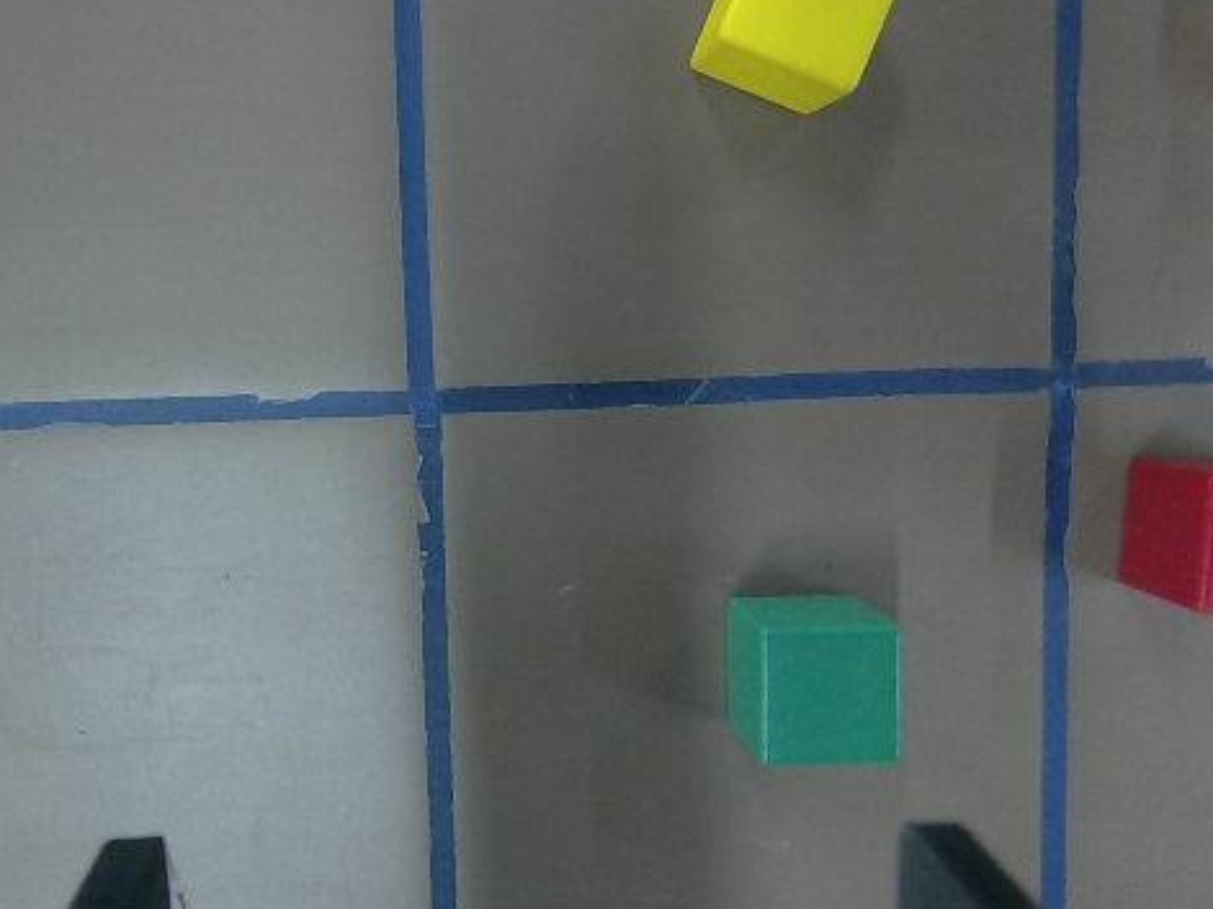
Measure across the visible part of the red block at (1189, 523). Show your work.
Real size ≈ 5.1 cm
Endpoints: (1183, 605), (1194, 461)
Size in the image = √((1194 − 1183)² + (605 − 461)²) = 144 px
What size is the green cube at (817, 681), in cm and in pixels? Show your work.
Real size ≈ 6.1 cm
Endpoints: (730, 681), (900, 681)
Size in the image = 900 − 730 = 170 px
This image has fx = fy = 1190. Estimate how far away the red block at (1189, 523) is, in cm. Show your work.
Depth = focal length × real size ÷ size in the image = 1190 × 5.1 ÷ 144 = 42.1 cm
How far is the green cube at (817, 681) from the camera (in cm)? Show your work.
Depth = focal length × real size ÷ size in the image = 1190 × 6.1 ÷ 170 = 42.7 cm
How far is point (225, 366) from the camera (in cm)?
45.1
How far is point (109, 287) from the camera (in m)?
0.448
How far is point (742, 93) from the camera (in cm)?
44.2
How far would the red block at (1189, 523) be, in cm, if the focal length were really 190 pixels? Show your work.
Depth = focal length × real size ÷ size in the image = 190 × 5.1 ÷ 144 = 6.7 cm
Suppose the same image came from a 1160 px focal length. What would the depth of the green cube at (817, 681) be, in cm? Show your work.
Depth = focal length × real size ÷ size in the image = 1160 × 6.1 ÷ 170 = 41.6 cm
